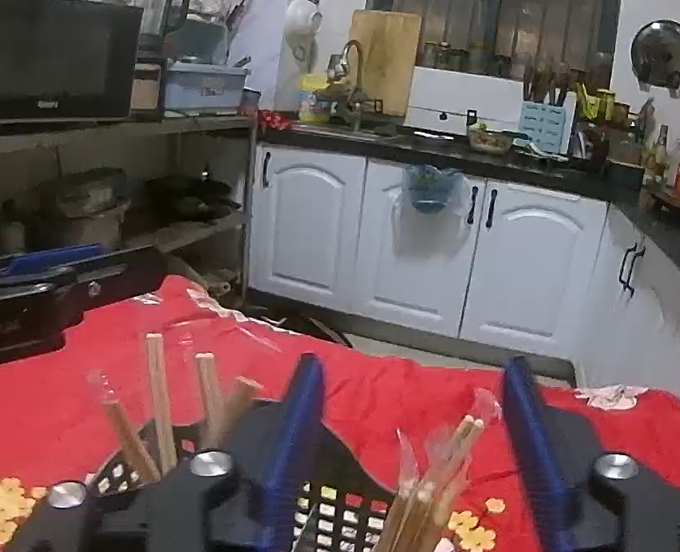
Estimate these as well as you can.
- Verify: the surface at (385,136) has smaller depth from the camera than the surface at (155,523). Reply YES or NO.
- NO.
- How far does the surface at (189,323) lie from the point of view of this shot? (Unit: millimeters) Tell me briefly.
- Looks like 646 mm.
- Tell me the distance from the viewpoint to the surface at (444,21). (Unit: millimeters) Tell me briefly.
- 2038 mm.
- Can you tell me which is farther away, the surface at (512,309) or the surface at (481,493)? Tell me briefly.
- The surface at (512,309) sits farther back.
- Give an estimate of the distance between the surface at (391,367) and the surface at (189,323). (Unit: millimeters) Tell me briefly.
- About 271 mm, straight-line.
